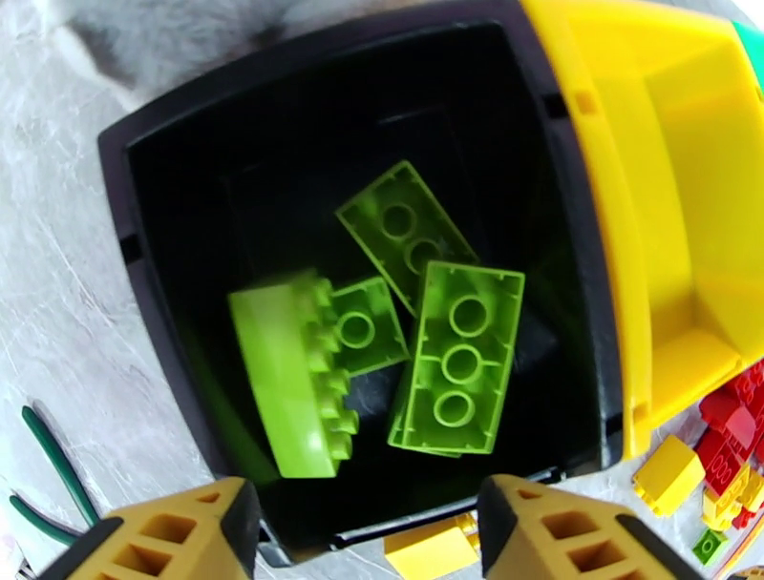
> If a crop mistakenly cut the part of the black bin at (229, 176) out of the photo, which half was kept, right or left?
right
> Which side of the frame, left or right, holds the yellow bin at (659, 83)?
right
